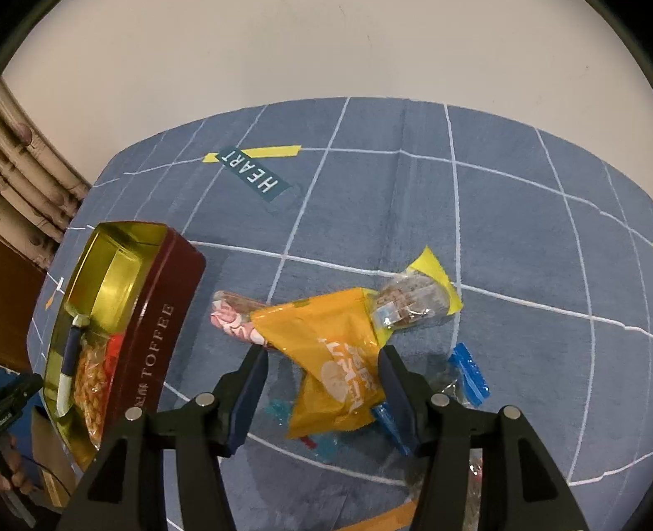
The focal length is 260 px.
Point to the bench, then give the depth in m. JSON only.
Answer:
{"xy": [513, 227], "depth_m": 0.159}

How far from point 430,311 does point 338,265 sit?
0.230ft

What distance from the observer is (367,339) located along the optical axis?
0.11 metres

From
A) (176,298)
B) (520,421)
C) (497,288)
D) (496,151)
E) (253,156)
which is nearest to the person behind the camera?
(520,421)

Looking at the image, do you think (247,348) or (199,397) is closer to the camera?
(199,397)

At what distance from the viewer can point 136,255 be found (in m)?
0.23

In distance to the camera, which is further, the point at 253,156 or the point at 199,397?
the point at 253,156

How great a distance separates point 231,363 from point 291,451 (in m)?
0.07

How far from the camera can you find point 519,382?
0.364 feet

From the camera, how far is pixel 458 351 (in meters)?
0.12

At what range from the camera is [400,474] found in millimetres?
103

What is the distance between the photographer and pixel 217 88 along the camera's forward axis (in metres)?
0.31

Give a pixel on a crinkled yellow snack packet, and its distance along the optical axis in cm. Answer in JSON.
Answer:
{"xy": [339, 360], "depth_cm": 9.9}

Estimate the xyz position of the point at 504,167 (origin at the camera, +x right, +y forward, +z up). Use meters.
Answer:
(0.170, 0.187, 0.096)

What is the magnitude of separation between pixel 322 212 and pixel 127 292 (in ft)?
0.71

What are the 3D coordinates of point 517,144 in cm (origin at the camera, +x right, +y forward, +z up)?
(21.0, 19.9, 13.8)

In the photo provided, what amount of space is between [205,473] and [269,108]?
39.6 cm

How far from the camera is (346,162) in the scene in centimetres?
22.3

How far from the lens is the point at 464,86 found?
0.21m
